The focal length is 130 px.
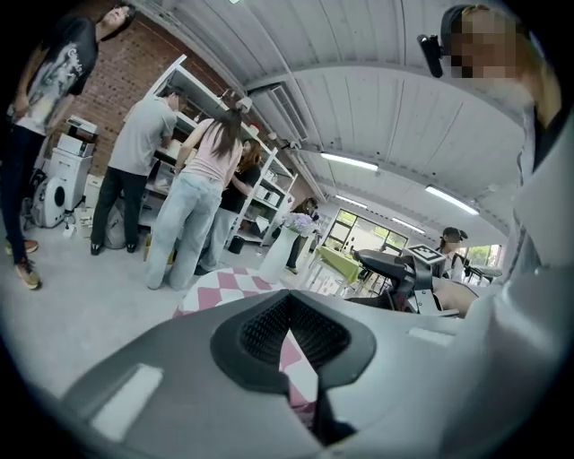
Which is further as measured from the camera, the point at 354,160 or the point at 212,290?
the point at 354,160

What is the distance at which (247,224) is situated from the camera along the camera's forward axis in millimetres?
3178

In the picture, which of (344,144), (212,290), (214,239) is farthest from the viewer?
(344,144)

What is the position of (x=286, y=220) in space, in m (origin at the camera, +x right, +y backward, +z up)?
(-0.008, -0.511, 0.024)

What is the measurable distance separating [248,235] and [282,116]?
2490mm

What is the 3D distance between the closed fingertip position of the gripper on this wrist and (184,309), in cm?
28.5

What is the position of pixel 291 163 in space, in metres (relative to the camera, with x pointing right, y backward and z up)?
(0.071, -3.766, 1.877)

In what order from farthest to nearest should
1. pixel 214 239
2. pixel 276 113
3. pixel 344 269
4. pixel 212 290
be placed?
1. pixel 276 113
2. pixel 344 269
3. pixel 214 239
4. pixel 212 290

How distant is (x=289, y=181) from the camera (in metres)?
3.62

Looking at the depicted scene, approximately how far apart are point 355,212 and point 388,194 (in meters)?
1.57

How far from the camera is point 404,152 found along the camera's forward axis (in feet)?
5.79

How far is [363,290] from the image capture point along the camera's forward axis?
339.7cm

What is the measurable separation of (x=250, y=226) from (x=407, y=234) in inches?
220.52

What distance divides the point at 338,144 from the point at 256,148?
85.92 inches

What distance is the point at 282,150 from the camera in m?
3.24

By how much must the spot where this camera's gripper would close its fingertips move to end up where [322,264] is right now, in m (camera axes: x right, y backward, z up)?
(0.473, -1.752, -0.470)

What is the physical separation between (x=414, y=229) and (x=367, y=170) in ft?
9.08

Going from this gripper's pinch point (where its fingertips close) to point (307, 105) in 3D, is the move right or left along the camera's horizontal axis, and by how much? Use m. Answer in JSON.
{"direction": "right", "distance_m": 0.292}

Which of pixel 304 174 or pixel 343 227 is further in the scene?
pixel 343 227

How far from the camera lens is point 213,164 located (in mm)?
822

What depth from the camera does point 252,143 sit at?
1.25 meters

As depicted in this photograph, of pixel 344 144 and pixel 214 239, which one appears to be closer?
pixel 214 239

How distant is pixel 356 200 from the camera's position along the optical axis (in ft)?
14.79

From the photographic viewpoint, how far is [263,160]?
2530mm

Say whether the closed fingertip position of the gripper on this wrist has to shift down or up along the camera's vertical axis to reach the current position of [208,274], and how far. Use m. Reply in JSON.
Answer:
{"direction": "down", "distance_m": 0.095}

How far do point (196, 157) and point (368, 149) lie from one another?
2865mm

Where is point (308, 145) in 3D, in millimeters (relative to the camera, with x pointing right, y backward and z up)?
(512, -3097, 2061)
